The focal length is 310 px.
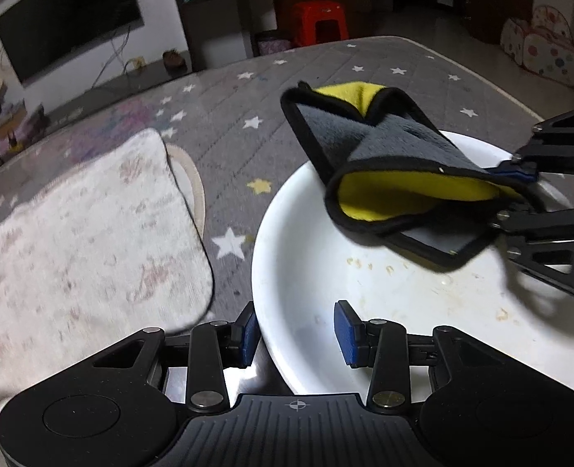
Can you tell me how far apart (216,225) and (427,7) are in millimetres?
5183

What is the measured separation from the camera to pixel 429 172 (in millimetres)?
153

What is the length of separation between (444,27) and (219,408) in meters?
4.094

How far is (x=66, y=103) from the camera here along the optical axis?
67.83 inches

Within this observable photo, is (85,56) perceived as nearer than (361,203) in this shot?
No

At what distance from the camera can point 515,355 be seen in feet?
0.443

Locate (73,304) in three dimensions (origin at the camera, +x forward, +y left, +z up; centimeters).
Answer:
(20.3, 17.4, -5.7)

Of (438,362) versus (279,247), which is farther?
(279,247)

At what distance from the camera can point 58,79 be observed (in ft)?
5.153

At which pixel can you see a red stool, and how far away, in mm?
[317, 17], 1617 mm

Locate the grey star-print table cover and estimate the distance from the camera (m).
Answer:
(238, 101), 0.362 m

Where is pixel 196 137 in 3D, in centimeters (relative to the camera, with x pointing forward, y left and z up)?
(32.0, 10.1, 10.6)

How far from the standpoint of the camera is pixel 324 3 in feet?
5.284

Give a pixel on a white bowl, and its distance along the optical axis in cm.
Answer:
[382,294], 17.5 cm

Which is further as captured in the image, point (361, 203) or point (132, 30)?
point (132, 30)

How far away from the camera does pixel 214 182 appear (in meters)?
0.266

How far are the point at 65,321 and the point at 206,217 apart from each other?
14.9 centimetres

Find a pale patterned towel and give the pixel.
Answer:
(83,246)

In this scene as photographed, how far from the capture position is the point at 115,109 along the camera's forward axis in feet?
1.418

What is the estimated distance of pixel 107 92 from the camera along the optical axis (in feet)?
5.238

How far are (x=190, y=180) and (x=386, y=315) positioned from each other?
206 mm
